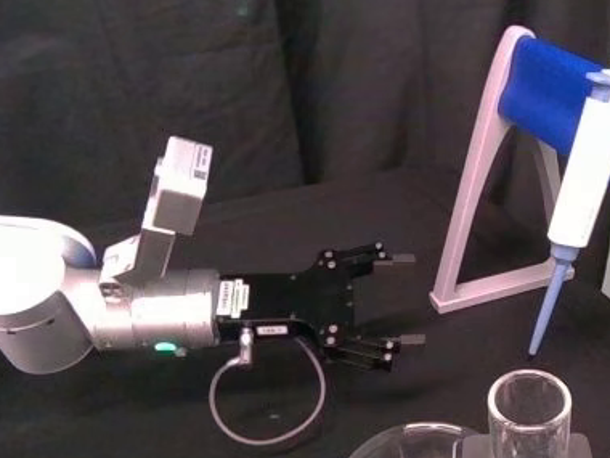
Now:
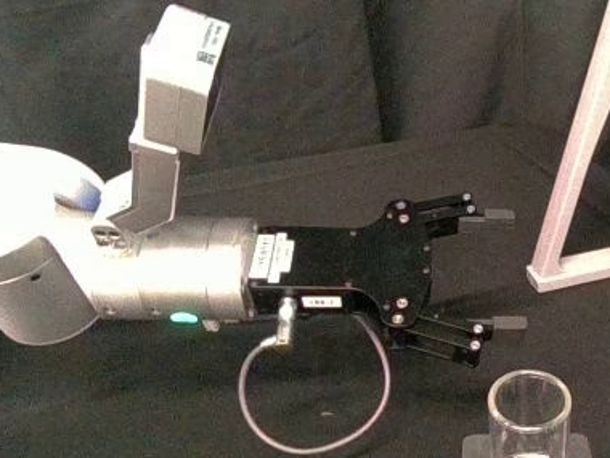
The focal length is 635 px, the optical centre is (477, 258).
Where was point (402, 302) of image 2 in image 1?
[333, 328]
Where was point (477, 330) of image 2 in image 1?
[389, 346]
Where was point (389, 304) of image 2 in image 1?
[323, 329]
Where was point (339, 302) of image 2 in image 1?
[285, 330]
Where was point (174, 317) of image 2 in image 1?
[157, 346]
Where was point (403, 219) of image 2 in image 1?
[331, 265]
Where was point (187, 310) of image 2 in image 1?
[168, 341]
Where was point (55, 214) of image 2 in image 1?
[65, 273]
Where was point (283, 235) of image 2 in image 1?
[240, 281]
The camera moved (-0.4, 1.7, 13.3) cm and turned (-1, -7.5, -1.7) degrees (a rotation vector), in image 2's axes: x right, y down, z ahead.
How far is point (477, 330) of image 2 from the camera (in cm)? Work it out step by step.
Match in image 1: (389, 346)
Lens distortion: small
Corrected for the turn = (389, 346) rotated by (1, 7.5, 1.7) degrees = (470, 333)
Shift in x = 470 − 477 = -7 px, too small to triangulate
Depth by eye ≈ 33.6 cm
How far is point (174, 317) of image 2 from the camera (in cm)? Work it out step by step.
Match in image 1: (157, 346)
Lens distortion: small
Corrected for the turn = (157, 346) rotated by (1, 7.5, 1.7) degrees = (254, 322)
Shift in x = 254 − 174 = 80 px
Pixels from centre = 254 − 477 = -223 px
Depth = (focal length × move right − pixels from centre × move ahead) ÷ shift = (635 × (-0.4) − (-223) × 13.3) ÷ 80 = (-254 − (-2965.9)) ÷ 80 = 2711.9 ÷ 80 = 33.9 cm
